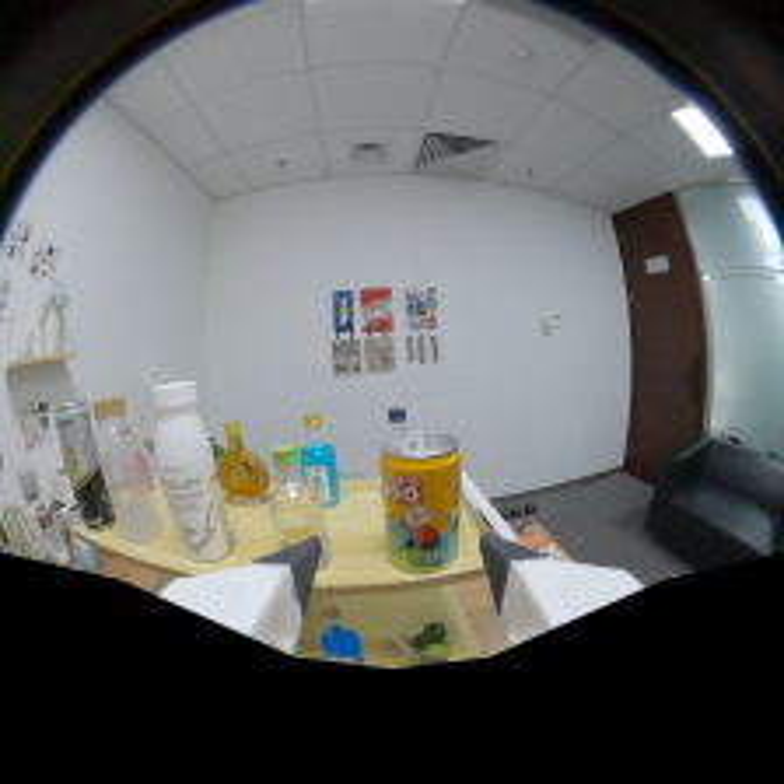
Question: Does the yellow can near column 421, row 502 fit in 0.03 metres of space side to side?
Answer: No.

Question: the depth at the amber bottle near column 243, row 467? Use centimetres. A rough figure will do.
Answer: ~30 centimetres.

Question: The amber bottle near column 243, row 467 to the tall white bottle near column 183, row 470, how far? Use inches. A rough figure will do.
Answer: ~5 inches.

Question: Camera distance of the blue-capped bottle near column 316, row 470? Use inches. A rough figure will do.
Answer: ~12 inches.

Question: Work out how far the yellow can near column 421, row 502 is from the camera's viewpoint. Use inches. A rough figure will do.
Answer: ~7 inches.

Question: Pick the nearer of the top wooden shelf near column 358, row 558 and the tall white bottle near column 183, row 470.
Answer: The tall white bottle.

